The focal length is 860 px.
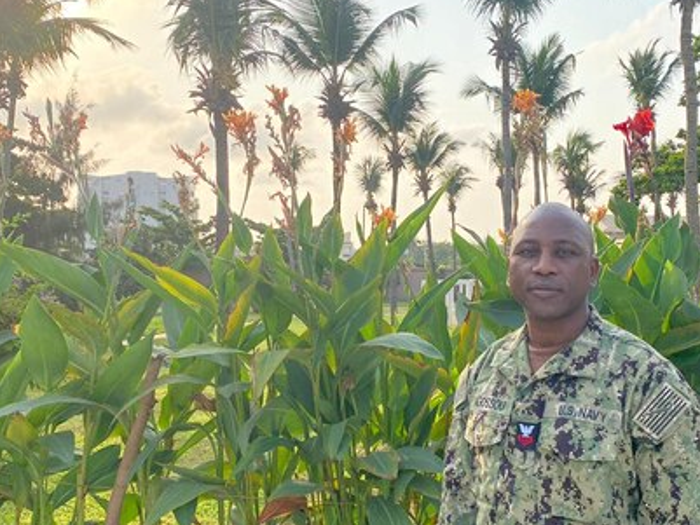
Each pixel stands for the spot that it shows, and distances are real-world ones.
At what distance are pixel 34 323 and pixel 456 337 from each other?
112 cm

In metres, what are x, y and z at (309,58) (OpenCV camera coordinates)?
(-1.31, -6.69, 28.43)

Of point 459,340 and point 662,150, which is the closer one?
point 459,340

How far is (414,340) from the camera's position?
5.81 feet

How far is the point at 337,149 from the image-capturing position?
229cm

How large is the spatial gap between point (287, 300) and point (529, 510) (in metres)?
0.81

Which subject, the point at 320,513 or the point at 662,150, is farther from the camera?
the point at 662,150

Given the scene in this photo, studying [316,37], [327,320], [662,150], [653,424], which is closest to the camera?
[653,424]

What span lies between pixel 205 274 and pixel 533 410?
3.97 ft

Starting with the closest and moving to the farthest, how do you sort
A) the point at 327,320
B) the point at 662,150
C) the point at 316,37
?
the point at 327,320, the point at 662,150, the point at 316,37

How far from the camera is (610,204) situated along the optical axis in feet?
9.18

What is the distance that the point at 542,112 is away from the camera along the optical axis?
2827 millimetres

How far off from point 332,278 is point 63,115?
83 cm

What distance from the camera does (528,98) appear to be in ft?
8.94

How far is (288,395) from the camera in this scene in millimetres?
2108

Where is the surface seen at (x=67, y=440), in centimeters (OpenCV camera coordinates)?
(-64, 41, 199)

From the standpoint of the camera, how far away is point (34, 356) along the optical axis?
1.99 metres

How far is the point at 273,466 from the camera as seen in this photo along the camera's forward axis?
225 cm

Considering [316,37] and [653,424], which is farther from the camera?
[316,37]

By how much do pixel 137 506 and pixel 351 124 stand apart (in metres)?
1.17

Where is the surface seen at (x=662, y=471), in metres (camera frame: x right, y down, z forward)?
(0.49, 0.33, 1.33)

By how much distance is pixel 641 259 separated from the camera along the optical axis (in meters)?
2.42

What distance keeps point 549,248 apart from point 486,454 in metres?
0.39
